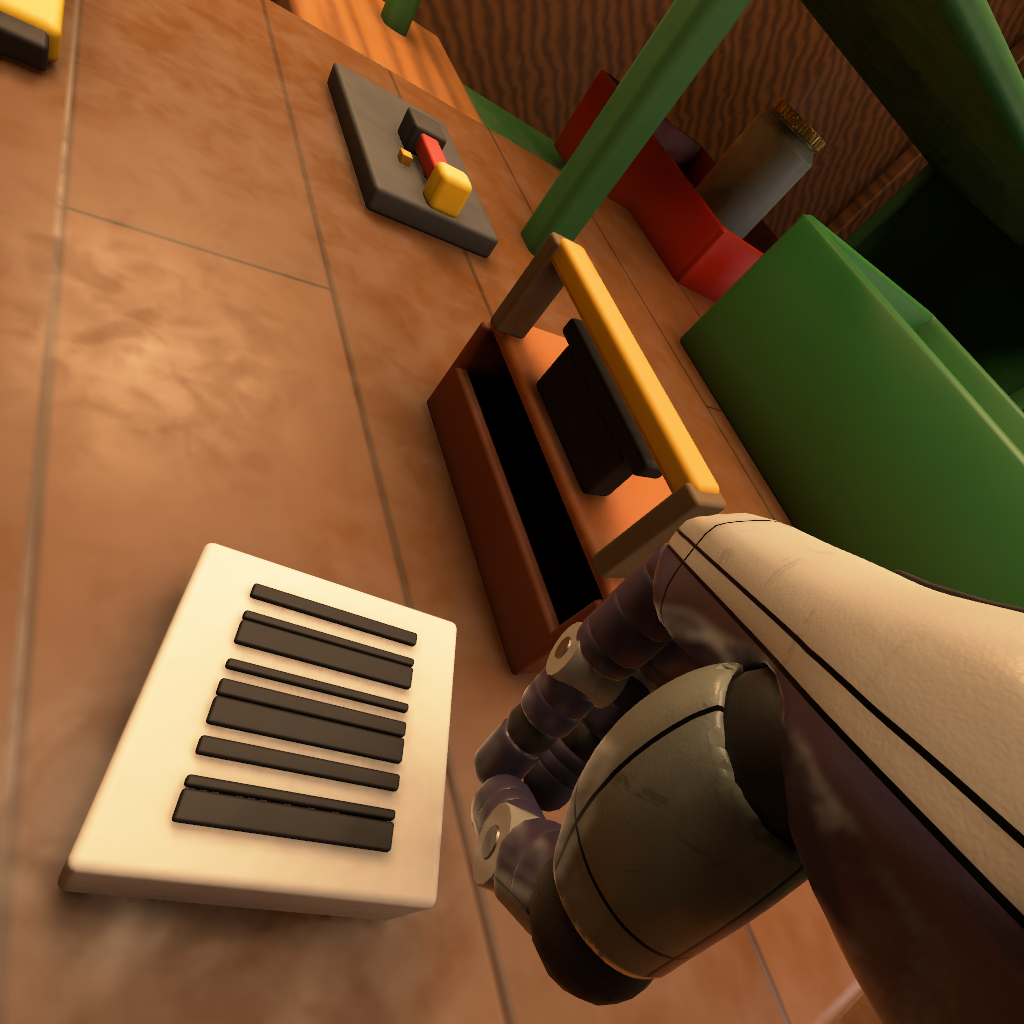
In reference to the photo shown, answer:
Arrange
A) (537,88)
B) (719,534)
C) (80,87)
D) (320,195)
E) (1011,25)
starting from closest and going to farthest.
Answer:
(719,534)
(80,87)
(320,195)
(537,88)
(1011,25)

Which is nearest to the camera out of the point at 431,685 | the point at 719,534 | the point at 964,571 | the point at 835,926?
the point at 835,926

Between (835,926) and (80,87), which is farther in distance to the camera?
(80,87)

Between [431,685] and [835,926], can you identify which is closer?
[835,926]

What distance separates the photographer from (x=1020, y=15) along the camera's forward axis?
5.666ft

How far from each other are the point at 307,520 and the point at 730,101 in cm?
195.4

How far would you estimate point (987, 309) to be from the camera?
1.461 meters

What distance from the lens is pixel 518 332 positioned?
1.040 ft

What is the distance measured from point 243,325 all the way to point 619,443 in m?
0.215

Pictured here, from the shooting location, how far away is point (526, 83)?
1.475m

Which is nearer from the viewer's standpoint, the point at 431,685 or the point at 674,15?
the point at 431,685

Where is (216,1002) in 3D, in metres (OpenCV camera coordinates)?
(-0.083, 0.138, 0.168)

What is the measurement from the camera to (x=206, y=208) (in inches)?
14.16

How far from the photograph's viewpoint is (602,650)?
0.141 metres

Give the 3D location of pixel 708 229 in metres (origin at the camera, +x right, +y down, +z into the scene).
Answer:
(0.270, -0.388, 0.819)

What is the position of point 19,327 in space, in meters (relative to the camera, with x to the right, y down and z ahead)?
(-0.205, -0.077, 0.248)

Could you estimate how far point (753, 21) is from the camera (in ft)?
4.970

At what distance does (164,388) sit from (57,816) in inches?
6.99

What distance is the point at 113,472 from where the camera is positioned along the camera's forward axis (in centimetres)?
23.6

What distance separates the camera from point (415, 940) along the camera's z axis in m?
0.204

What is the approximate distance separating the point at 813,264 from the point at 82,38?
0.616 metres

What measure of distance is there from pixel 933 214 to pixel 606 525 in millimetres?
1851

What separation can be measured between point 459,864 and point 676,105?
194.7 cm
